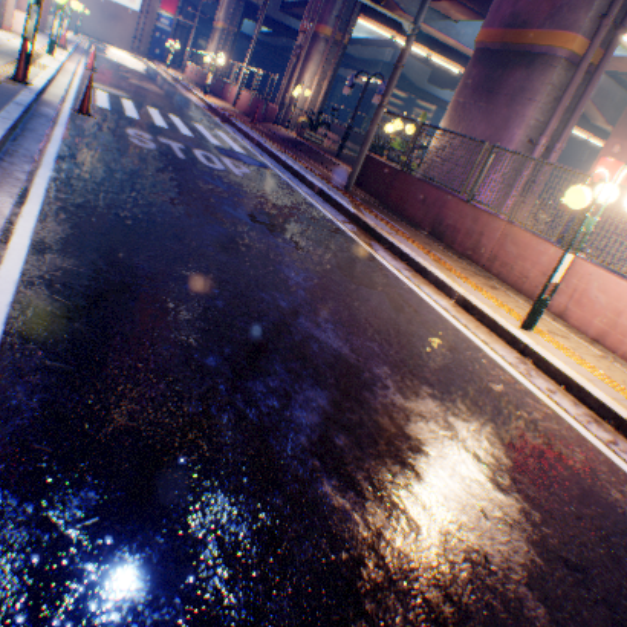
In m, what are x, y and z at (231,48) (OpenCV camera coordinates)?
(-7.11, -22.99, 39.86)

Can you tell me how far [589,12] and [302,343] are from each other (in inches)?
427

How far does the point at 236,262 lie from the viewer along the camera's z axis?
551cm

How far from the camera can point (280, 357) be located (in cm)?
400

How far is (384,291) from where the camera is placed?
6709 mm

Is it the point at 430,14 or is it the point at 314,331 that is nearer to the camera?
the point at 314,331

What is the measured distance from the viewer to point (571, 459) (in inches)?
174

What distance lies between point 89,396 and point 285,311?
7.71 ft

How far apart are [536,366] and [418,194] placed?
6348 millimetres

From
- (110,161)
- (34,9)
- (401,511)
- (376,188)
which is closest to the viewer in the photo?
(401,511)

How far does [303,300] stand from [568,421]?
2.91 meters

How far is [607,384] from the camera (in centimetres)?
605

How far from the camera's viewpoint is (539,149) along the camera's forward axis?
1132 cm

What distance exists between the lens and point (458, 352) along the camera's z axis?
5689 mm

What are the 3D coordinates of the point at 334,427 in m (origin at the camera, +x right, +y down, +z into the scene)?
(0.13, 0.76, 3.44)

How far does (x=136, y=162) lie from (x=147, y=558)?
710 cm

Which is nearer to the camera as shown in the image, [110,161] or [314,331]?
[314,331]

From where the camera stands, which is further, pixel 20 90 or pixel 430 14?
pixel 430 14

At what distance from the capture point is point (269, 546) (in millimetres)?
2394

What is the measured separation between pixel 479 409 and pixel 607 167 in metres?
28.3

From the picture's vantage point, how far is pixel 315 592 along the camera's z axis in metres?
2.29

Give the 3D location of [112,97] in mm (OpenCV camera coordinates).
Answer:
(-5986, -6446, 13684)

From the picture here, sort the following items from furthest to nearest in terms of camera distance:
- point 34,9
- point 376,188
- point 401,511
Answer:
point 34,9
point 376,188
point 401,511
